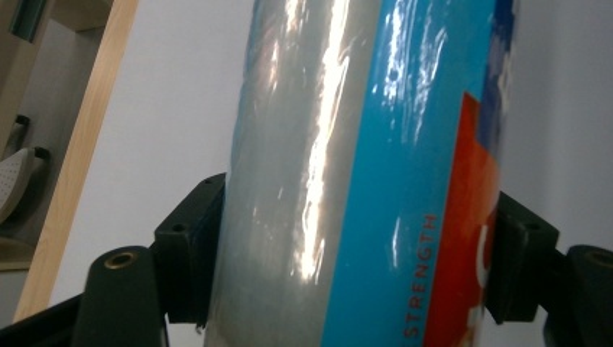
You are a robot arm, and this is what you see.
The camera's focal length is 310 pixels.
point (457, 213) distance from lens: 0.061 m.
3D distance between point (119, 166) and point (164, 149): 0.065 m.
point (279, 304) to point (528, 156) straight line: 0.179 m.
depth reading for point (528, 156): 0.178 m.
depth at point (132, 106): 0.339 m.
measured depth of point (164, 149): 0.304 m.
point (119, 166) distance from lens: 0.327 m.
